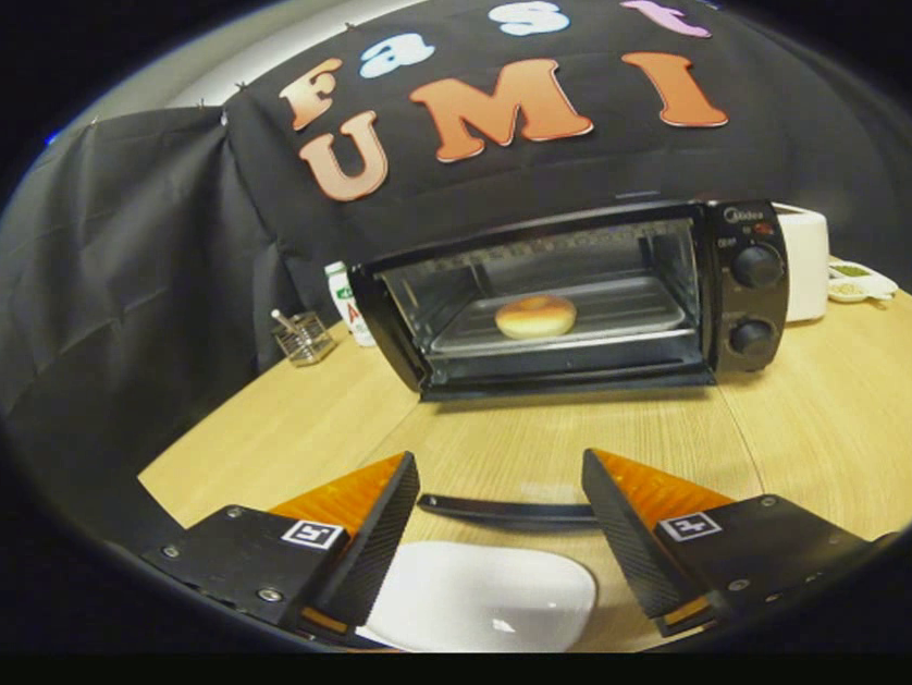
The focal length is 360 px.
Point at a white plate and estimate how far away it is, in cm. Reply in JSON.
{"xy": [481, 595], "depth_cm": 15.9}
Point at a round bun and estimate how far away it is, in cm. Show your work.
Location: (535, 316)
Opposite edges: (494, 320), (575, 313)
Size in pixels = √((575 − 494)² + (320 − 313)²) = 81 px
Physical size ≈ 8.1 cm
Depth = focal length × physical size ÷ size in pixels = 360 × 8.1 ÷ 81 = 36.0 cm
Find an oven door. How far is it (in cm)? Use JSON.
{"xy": [514, 440], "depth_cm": 30.7}
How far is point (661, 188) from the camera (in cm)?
65.2
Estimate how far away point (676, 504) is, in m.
0.089
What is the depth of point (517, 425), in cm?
32.8
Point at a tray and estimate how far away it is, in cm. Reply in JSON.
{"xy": [628, 309], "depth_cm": 33.3}
